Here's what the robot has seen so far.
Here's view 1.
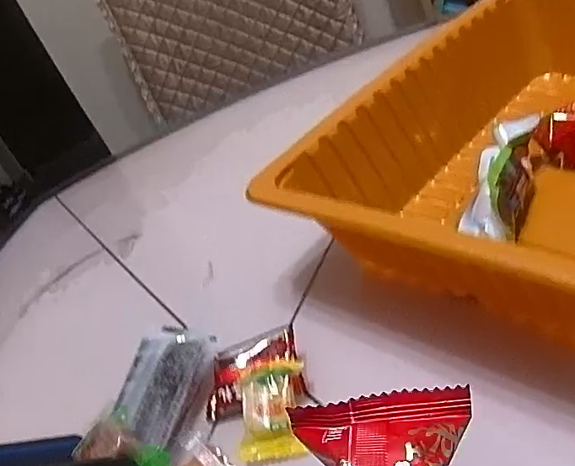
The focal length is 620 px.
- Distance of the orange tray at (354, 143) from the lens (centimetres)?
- About 34.4cm
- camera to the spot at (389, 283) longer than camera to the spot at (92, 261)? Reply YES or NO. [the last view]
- NO
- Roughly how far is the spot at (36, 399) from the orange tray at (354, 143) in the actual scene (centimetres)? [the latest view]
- About 25.7cm
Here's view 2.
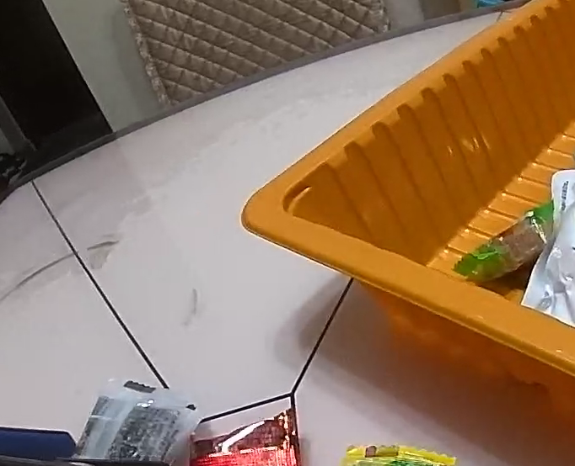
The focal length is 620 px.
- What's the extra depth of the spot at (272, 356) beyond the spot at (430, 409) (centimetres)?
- About 5.0cm
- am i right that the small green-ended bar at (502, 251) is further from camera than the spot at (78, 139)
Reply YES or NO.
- NO
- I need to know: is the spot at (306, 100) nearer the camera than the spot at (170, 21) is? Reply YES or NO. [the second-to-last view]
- YES
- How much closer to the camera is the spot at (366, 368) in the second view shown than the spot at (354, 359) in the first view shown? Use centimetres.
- 5.3cm
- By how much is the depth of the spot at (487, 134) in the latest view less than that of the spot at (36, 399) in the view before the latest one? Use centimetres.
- 10.1cm
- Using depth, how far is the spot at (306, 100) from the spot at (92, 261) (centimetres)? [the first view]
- About 22.5cm
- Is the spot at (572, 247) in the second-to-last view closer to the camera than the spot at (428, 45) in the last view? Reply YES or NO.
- YES
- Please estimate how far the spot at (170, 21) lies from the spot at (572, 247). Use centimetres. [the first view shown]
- About 100.5cm
